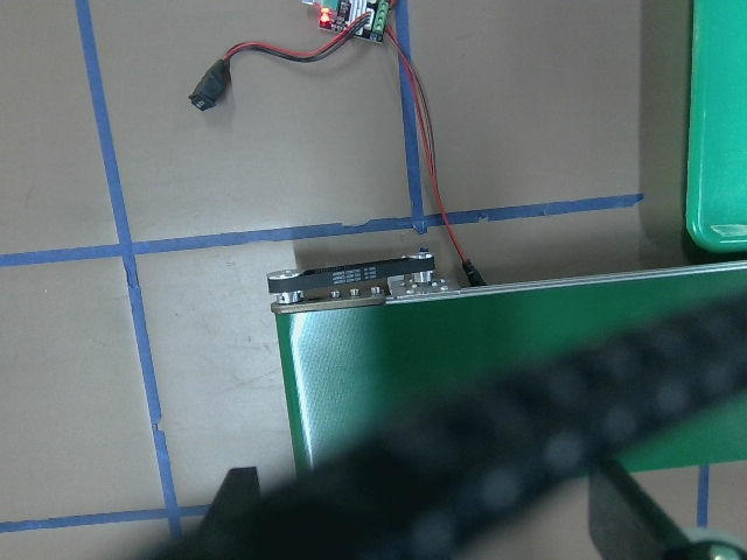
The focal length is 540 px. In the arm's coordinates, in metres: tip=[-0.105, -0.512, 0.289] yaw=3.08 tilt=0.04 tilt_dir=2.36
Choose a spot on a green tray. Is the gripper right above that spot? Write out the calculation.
Green tray: at (717, 183)
Where the gripper would land: (386, 319)
Gap right in the image: about 0.271 m
Gap up in the image: about 0.093 m
Image right, in the arm's axes = (cos(yaw), sin(yaw)) = (cos(3.08), sin(3.08)) = (-0.998, 0.062)
Image up, in the arm's axes = (-sin(yaw), cos(yaw)) = (-0.062, -0.998)
Move = gap right * image right + gap up * image up = 0.271 * (-0.998, 0.062) + 0.093 * (-0.062, -0.998) = (-0.276, -0.076) m
Goal = tip + move = (-0.105, -0.512) + (-0.276, -0.076) = (-0.381, -0.588) m
Distance to move = sqrt((-0.276)^2 + (-0.076)^2) = 0.286 m
Lined up (within 0.02 m)? 0.286 >= 0.02, so no
